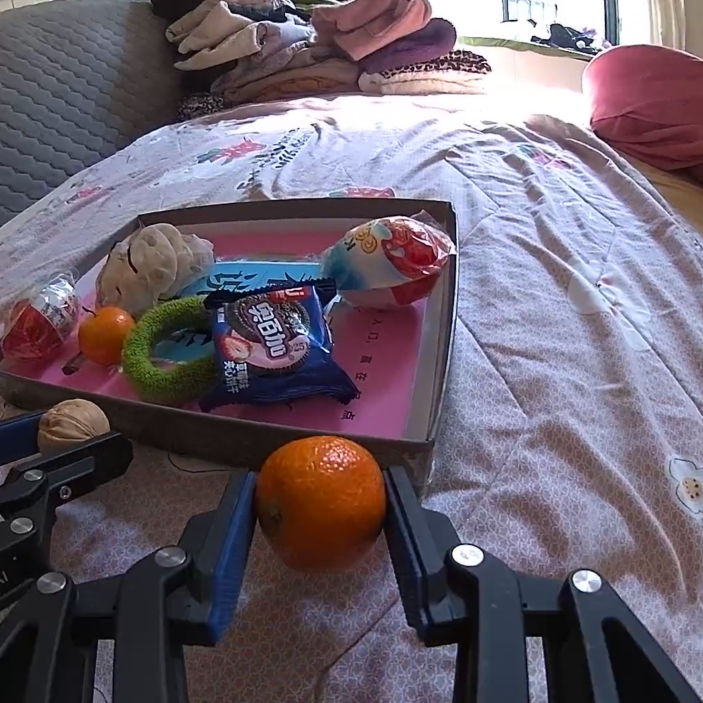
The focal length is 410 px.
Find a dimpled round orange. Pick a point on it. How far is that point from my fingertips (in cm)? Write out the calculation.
Where the fingertips would meet: at (323, 485), depth ≈ 12.9 cm
Dimpled round orange: at (320, 503), depth ≈ 9.5 cm
Forward = object depth - fingertip depth = 9.5 - 12.9 = -3.4 cm
Right of the fingertips ≈ -0.1 cm
Down from the fingertips ≈ -0.5 cm
Straight-line distance = √(forward² + right² + down²) = √((-3.4)² + (-0.1)² + (-0.5)²) = 3.4 cm
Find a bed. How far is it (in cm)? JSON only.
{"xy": [621, 375], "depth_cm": 16.7}
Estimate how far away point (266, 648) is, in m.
0.11
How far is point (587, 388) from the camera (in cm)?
17.3
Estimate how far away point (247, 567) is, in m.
0.14
